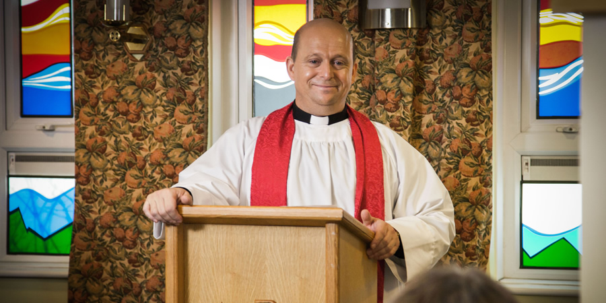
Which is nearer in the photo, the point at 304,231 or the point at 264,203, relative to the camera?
the point at 304,231

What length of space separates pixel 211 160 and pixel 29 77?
9.70ft

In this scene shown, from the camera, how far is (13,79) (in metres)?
7.05

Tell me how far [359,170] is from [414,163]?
1.02 feet

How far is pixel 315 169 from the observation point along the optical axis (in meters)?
4.39

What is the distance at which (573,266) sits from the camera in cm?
639

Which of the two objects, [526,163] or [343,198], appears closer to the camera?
[343,198]

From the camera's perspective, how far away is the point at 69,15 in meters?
7.01

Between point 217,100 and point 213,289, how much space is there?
3.74m

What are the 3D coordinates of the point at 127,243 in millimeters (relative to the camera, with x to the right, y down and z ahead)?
(-1025, 537, 6582)

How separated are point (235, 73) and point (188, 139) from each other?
58 cm

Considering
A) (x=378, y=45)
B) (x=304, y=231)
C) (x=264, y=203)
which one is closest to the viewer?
(x=304, y=231)

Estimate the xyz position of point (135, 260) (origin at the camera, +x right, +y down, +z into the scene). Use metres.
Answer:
(-0.98, 0.63, 6.57)

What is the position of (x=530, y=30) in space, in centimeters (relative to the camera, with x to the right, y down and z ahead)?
(130, -69, 641)

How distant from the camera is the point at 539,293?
631 centimetres

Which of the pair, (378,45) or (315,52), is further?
(378,45)

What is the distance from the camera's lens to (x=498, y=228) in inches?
254

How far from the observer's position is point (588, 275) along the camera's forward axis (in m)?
1.60

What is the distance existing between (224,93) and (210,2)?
0.56 meters

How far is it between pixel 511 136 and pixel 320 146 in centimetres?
216

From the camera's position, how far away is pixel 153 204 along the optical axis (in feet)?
10.9

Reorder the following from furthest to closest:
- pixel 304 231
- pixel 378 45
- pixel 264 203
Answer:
pixel 378 45
pixel 264 203
pixel 304 231

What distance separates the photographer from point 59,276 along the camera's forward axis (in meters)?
6.85
